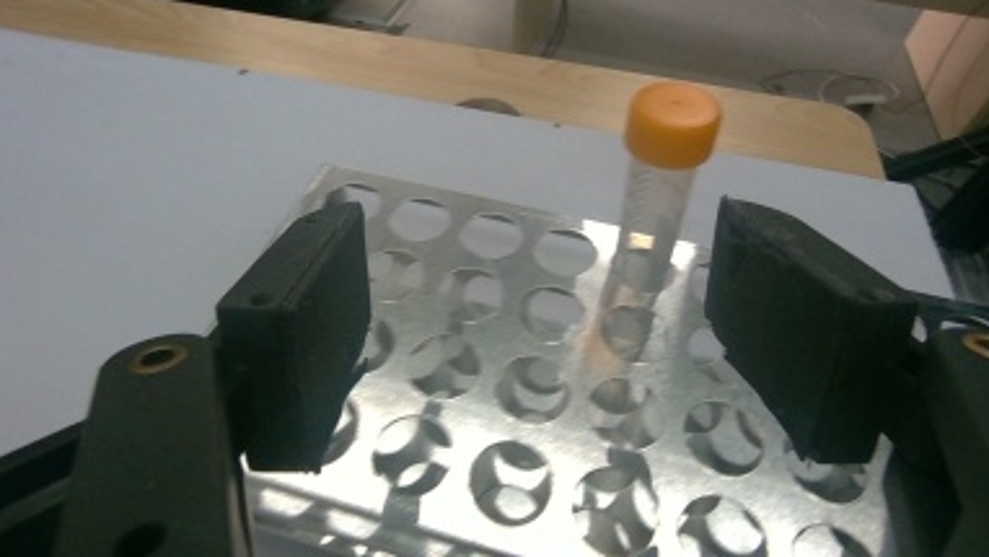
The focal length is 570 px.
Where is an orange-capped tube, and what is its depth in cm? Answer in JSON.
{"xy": [671, 123], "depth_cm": 12.4}
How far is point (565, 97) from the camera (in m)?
0.38
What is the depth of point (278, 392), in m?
0.07
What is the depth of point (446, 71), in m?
0.40
